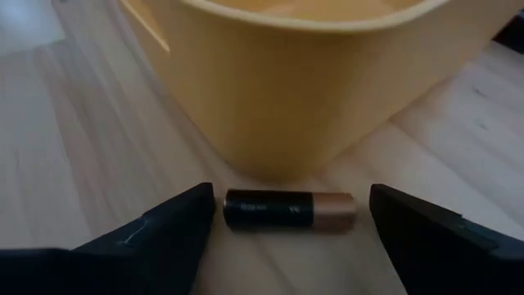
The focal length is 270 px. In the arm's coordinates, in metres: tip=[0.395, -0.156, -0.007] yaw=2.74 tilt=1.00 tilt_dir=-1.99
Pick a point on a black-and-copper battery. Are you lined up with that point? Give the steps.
Black-and-copper battery: pixel (290, 210)
Where the gripper would land, going straight down: (289, 194)
Offset right in the picture ≈ -0.001 m
Offset up in the picture ≈ -0.010 m
Picture right, in the arm's axes = (cos(yaw), sin(yaw)) = (cos(2.74), sin(2.74)) = (-0.920, 0.391)
Picture up, in the arm's axes = (-sin(yaw), cos(yaw)) = (-0.391, -0.920)
Move = offset right · picture right + offset up · picture up = -0.001 · (-0.920, 0.391) + (-0.010) · (-0.391, -0.920) = (0.005, 0.009) m
New position = tip + move = (0.395, -0.156) + (0.005, 0.009) = (0.400, -0.147) m
Length of the move = √(0.005² + 0.009²) = 0.010 m
Lined up (within 0.02 m)? 0.010 < 0.02, so yes
